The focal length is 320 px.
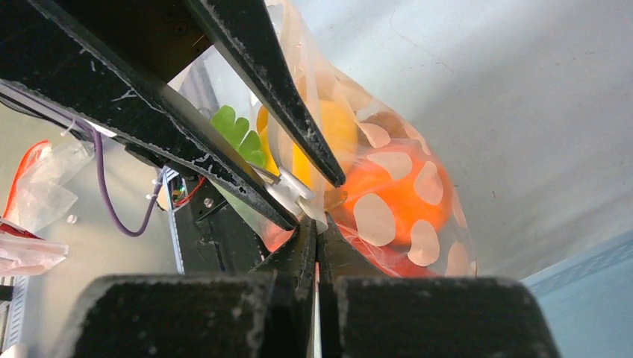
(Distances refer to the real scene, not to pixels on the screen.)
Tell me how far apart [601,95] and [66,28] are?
0.423 m

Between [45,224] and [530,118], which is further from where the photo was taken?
[45,224]

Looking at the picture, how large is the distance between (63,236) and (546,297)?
0.758 m

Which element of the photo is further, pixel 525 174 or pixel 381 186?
pixel 525 174

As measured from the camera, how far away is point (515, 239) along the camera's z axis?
29.7 centimetres

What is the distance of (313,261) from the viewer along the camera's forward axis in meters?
0.090

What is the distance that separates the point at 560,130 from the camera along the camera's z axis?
1.048 ft

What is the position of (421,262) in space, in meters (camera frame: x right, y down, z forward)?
(0.058, 0.047, 0.183)

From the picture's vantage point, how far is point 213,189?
47.9cm

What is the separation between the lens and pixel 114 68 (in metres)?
0.074

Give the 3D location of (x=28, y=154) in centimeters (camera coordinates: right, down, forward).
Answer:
(-67.5, -6.1, 73.8)

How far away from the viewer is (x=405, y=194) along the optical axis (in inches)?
7.22

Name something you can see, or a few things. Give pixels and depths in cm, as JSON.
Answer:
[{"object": "food", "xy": [395, 197], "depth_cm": 18.0}]

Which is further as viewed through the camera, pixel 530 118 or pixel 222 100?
pixel 222 100

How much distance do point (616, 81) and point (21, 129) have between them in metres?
1.233

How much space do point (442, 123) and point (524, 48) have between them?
5.13 inches

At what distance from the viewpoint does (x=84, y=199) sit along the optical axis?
2.064ft

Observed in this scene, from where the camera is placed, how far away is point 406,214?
18.0 cm
